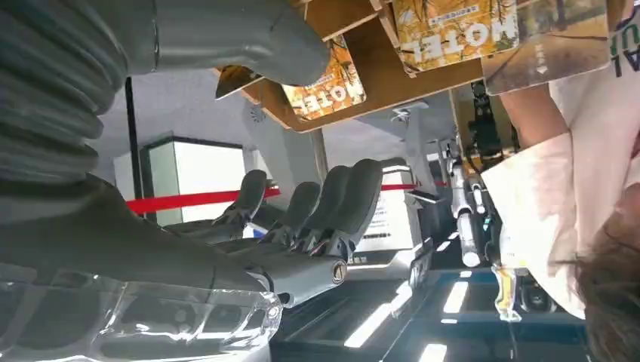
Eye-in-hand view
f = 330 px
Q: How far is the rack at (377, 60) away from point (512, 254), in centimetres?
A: Roughly 184.2 centimetres.
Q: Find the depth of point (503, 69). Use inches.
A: Roughly 6.9 inches.
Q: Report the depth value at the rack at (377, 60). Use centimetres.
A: Roughly 21.3 centimetres.
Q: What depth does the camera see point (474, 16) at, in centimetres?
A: Roughly 15.6 centimetres.
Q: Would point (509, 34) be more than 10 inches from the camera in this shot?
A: No.
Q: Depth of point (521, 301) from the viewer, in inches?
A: Roughly 70.5 inches.
